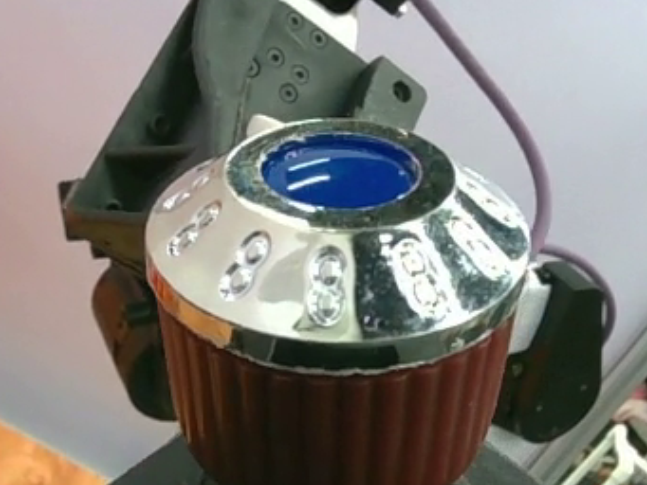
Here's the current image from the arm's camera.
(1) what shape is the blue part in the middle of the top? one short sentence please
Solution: it's round, looking like an oval from this angle.
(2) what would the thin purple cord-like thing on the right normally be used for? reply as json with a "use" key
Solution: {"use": "carrying power or signals between parts"}
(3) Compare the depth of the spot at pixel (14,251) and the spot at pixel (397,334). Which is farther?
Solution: The spot at pixel (14,251).
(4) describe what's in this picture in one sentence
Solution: a ribbed reddish-brown container with a shiny silver top and a blue centre sits in front of dark grey mechanical parts and a purple cable, against a pale wall.
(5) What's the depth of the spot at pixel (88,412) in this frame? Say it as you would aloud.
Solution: Eighty-seven centimetres.
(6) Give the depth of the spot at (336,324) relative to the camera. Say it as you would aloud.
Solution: Seven centimetres.
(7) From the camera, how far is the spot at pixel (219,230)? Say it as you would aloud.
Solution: Eight centimetres.
